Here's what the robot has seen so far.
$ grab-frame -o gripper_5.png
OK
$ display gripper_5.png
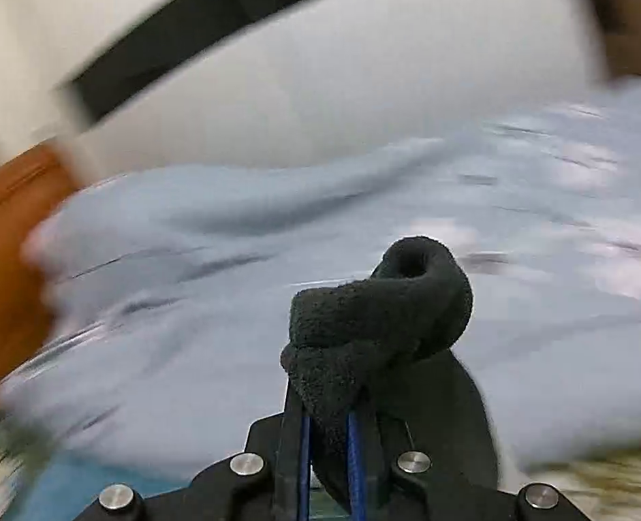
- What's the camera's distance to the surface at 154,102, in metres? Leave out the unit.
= 1.561
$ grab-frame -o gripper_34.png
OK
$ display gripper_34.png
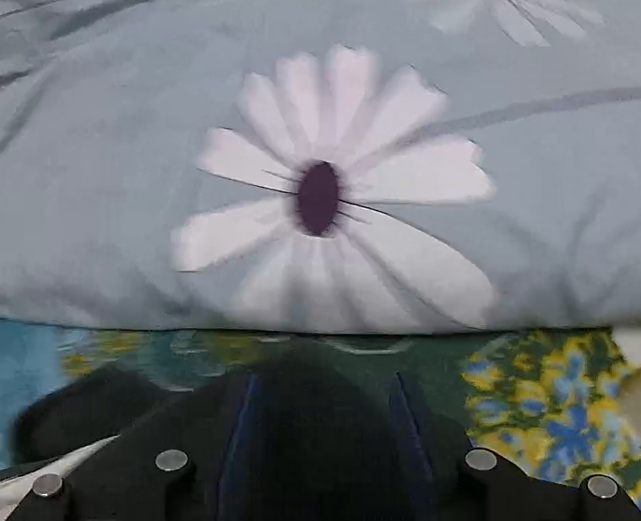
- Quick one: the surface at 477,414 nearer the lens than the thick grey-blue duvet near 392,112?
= Yep
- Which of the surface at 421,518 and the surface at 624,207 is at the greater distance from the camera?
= surface at 624,207
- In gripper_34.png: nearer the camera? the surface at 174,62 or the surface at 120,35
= surface at 174,62
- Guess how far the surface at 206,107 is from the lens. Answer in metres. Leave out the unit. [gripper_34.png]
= 0.305
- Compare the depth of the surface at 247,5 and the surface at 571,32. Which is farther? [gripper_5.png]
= surface at 247,5
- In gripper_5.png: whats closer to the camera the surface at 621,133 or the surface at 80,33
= surface at 621,133
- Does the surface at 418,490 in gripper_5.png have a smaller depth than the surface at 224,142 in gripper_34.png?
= Yep
